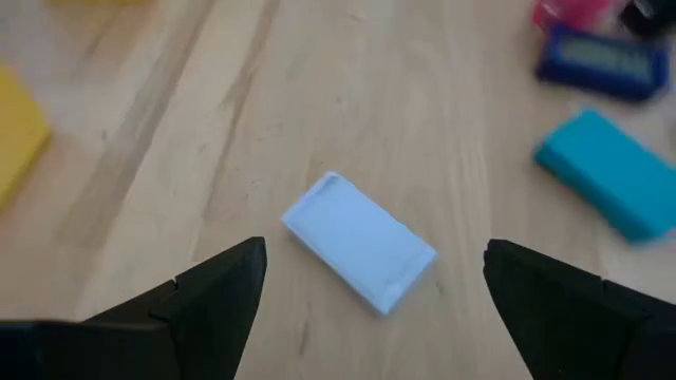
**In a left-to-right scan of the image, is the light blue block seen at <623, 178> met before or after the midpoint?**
After.

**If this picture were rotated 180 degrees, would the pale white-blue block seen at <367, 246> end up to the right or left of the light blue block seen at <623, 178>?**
Right.

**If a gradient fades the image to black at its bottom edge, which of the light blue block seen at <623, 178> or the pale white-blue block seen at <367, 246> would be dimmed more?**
The pale white-blue block.

